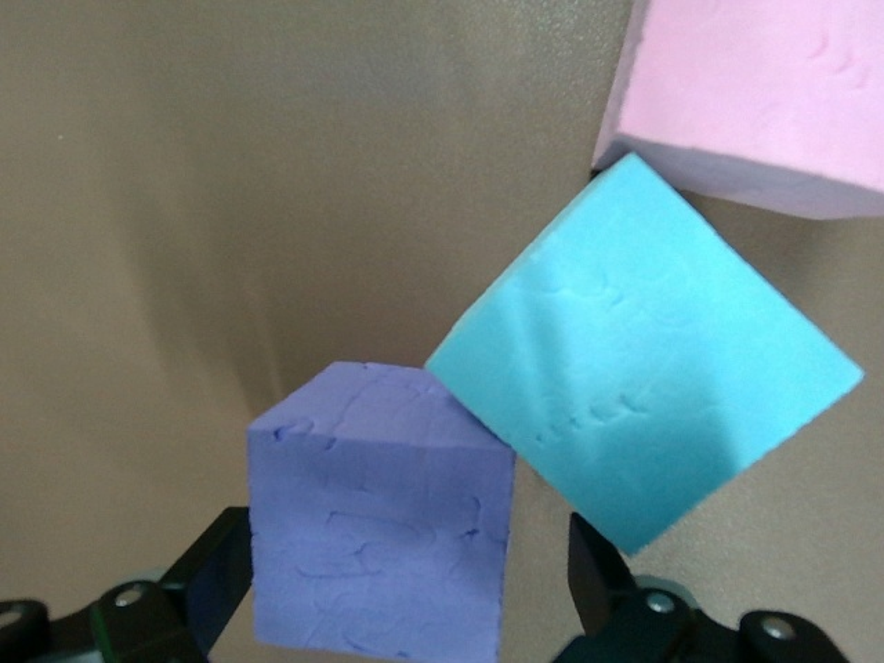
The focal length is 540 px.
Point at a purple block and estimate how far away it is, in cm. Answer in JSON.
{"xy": [373, 524], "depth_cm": 12.2}
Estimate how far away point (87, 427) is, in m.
0.203
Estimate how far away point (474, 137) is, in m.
0.159
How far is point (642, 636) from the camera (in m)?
0.094
